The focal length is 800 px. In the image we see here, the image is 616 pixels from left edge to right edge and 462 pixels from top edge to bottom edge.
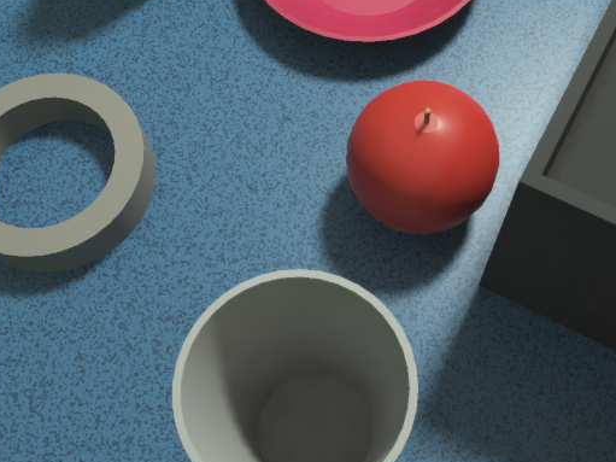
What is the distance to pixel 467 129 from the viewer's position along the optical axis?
36.2 centimetres

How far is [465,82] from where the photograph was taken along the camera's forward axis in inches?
17.61

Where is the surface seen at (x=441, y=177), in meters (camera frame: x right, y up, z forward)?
(0.060, 0.024, 0.358)

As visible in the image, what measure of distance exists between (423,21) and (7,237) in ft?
0.81

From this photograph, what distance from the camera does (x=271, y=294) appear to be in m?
0.30

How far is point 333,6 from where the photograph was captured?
0.47 m

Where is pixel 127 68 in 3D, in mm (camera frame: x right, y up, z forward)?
(-104, 94, 468)

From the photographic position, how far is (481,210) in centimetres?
41.7

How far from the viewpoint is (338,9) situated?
0.47 m

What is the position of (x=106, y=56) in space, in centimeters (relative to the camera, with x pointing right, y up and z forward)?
(-11.7, 10.2, 47.2)

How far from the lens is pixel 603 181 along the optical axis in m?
0.41

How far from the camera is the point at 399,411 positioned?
0.956 feet

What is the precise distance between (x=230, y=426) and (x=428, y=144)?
0.495 feet

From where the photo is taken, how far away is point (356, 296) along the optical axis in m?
0.29
